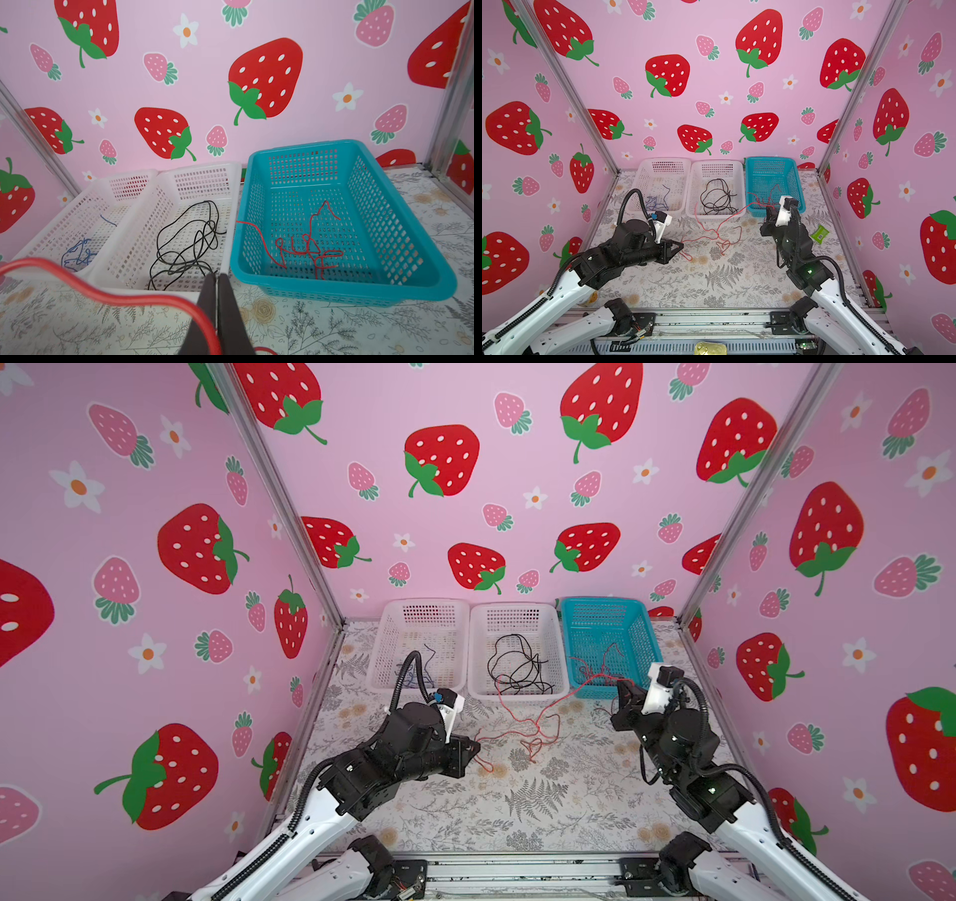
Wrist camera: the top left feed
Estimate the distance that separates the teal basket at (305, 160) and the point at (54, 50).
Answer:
29 in
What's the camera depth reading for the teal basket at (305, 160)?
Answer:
21 in
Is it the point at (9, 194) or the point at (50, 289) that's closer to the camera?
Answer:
the point at (50, 289)
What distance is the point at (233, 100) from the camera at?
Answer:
21 in
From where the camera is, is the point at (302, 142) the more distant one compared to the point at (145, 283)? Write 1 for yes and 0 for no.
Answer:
1
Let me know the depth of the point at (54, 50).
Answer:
20 in
